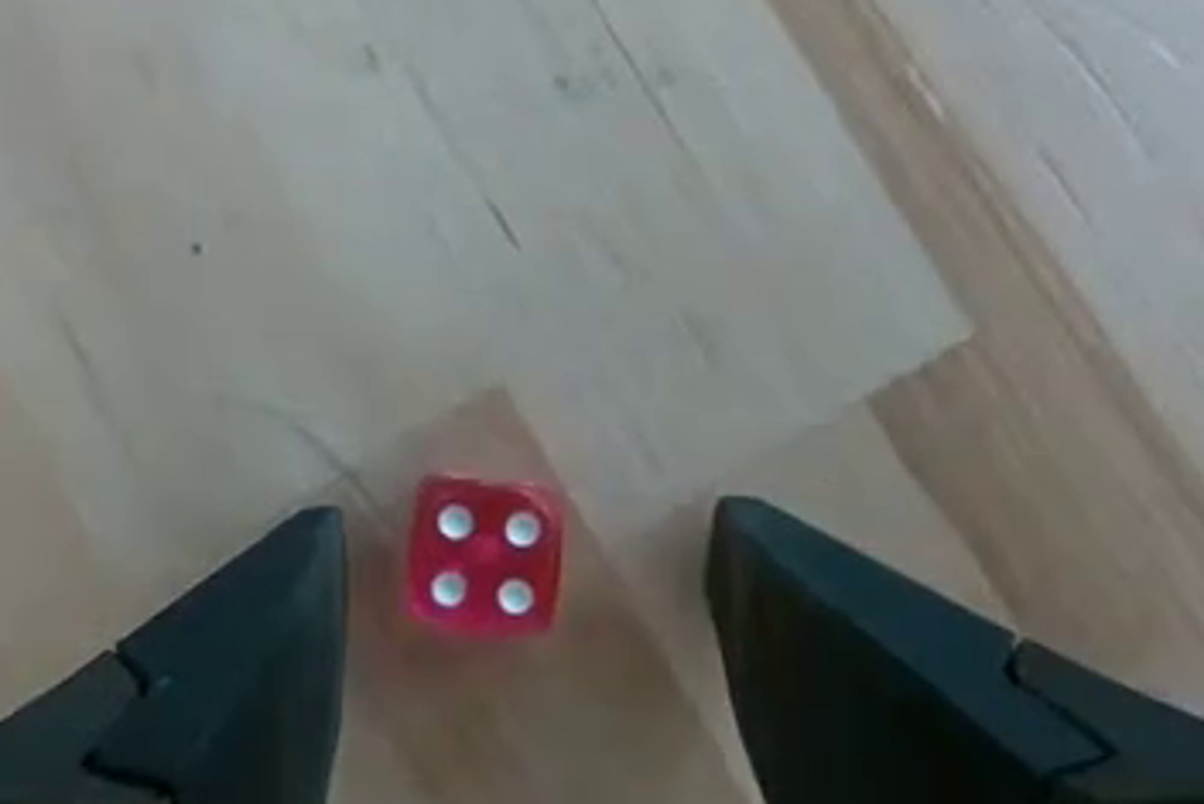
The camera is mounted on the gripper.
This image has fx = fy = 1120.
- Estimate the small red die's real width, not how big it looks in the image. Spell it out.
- Fourteen millimetres.
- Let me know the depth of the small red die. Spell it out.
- One hundred seven millimetres.
